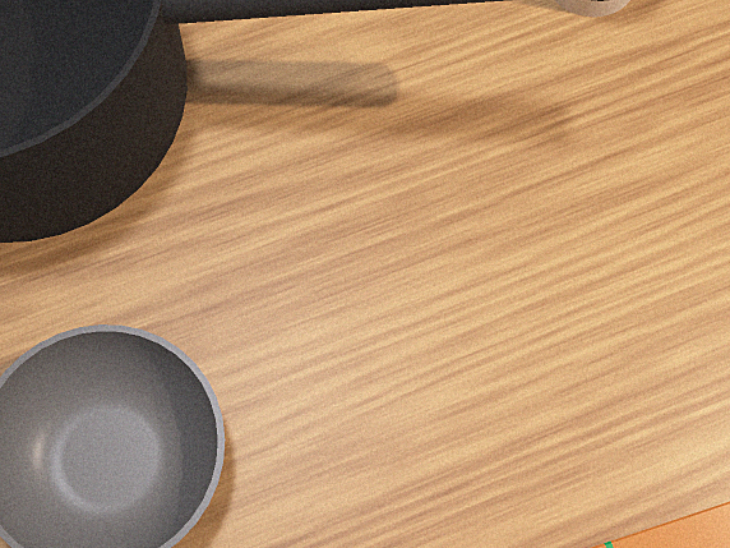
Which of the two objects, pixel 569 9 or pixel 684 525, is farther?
pixel 569 9

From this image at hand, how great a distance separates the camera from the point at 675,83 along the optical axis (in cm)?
56.8

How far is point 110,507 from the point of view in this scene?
493 mm

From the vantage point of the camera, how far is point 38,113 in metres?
0.551

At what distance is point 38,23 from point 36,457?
218mm

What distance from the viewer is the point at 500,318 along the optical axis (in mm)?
527

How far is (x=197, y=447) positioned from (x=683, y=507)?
0.215 metres

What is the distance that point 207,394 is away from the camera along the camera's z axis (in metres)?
0.482

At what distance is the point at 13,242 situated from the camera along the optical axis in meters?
0.534

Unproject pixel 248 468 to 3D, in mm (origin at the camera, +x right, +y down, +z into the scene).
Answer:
(-52, 86, 503)

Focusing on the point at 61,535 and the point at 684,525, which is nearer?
the point at 684,525

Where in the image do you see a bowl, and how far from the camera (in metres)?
[97, 450], 0.500 metres

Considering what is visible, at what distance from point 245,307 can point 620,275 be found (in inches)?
6.94

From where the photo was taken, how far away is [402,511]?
0.499 m

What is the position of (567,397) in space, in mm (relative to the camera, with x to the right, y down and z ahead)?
(92, 56, 516)

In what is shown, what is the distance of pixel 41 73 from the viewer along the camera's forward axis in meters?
0.558

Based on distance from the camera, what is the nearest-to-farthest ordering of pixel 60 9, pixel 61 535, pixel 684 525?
pixel 684 525, pixel 61 535, pixel 60 9

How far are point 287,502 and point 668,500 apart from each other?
6.61 inches
